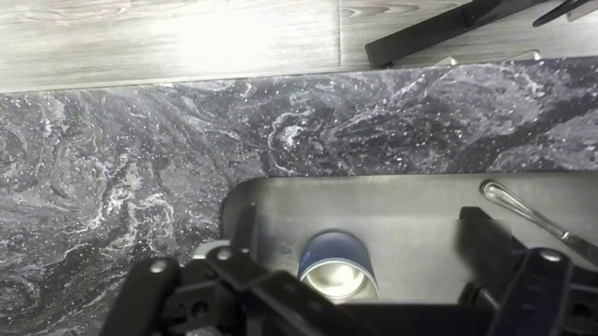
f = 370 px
For the sink located at (407, 199) and the worktop located at (360, 125), whose distance to the camera is larger? Answer: The sink
What's the length of the vector from the sink located at (407, 199) to the worktop located at (360, 125)? Answer: 17.7 centimetres
What's the distance from my viewpoint to the blue cup located at (335, 243)? Answer: 44.0 centimetres
Looking at this photo, is the spot at pixel (37, 170) or the spot at pixel (556, 283) farther from where the picture was taken? Answer: The spot at pixel (37, 170)
Work out which of the spot at pixel (20, 329) and the spot at pixel (172, 152) is closer to the camera. Answer: The spot at pixel (172, 152)
depth from camera for the spot at pixel (3, 226) Answer: 37.5 centimetres
